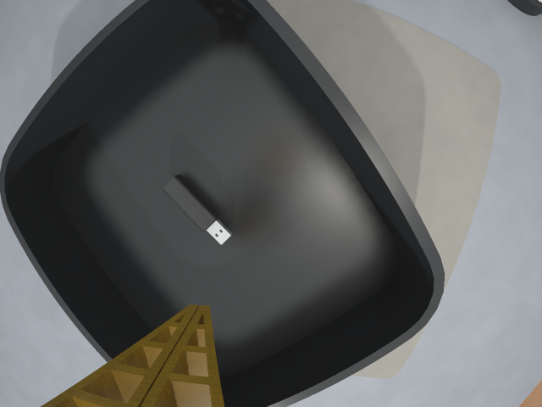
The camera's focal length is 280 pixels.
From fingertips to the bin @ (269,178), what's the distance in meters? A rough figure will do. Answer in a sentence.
The distance separating the bin from the fingertips is 0.08 meters.
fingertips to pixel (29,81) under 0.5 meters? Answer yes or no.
yes
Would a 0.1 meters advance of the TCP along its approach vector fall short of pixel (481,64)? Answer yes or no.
no
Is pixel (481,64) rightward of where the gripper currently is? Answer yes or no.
yes
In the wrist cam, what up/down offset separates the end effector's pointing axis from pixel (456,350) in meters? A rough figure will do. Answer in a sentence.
In the wrist camera image, the vertical offset of pixel (456,350) from the gripper's pointing line is 0.09 meters down.
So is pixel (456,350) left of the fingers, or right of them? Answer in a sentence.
The side of the gripper that pixel (456,350) is on is the right.
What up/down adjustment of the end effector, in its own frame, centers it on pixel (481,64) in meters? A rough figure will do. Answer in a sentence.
From the hand camera's perspective, pixel (481,64) is offset from the gripper centerline by 0.14 meters up.
